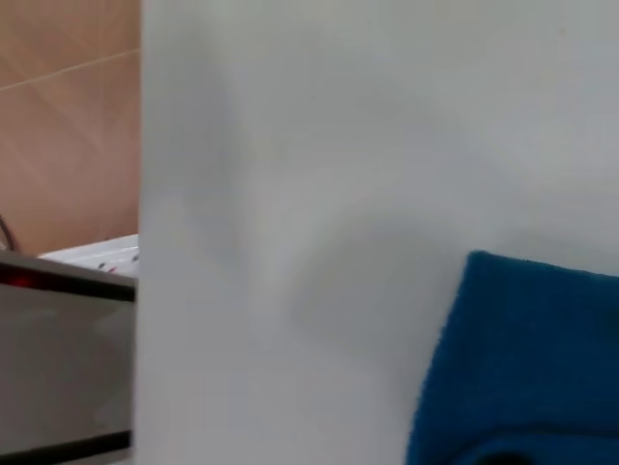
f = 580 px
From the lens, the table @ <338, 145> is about 8.4 in away.
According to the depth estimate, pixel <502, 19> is 8.0 in from the camera.
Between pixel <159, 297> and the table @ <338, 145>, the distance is 3.6 in.
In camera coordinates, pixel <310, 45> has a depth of 8.9 in.
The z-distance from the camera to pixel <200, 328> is 8.6 in.
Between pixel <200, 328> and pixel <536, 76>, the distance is 5.8 in.
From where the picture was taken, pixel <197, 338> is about 8.6 in away.
